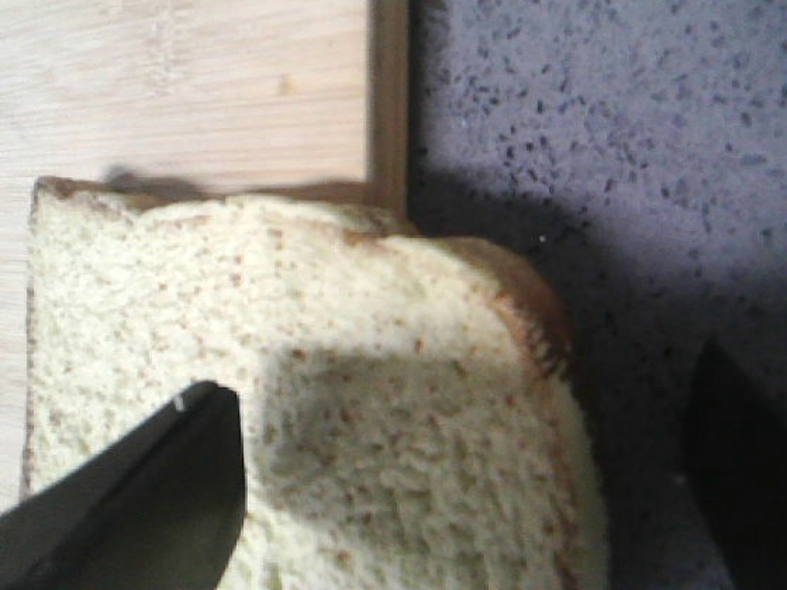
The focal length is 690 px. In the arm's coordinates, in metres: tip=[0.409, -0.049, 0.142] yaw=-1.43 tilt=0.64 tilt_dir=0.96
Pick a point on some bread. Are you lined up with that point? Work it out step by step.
Bread: pixel (382, 380)
Where the gripper would land, going straight down: (463, 426)
Error right in the picture ≈ -0.015 m
Error up in the picture ≈ 0.007 m
Picture right, in the arm's axes = (cos(yaw), sin(yaw)) = (cos(-1.43), sin(-1.43)) = (0.140, -0.990)
Picture up, in the arm's axes = (-sin(yaw), cos(yaw)) = (0.990, 0.140)
Move = error right × picture right + error up × picture up = -0.015 × (0.140, -0.990) + 0.007 × (0.990, 0.140) = (0.005, 0.016) m
Target = tip + move = (0.409, -0.049) + (0.005, 0.016) = (0.414, -0.033) m
Distance to move = √(0.005² + 0.016²) = 0.017 m
Lined up (within 0.02 m)? 0.017 < 0.02, so yes
